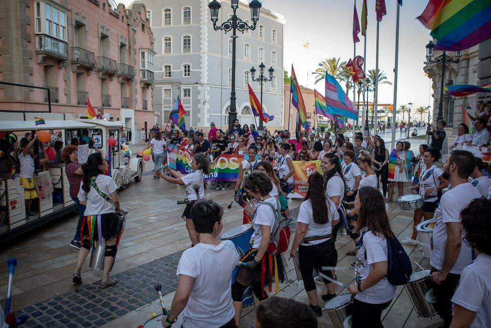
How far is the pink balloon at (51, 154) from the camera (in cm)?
849.2
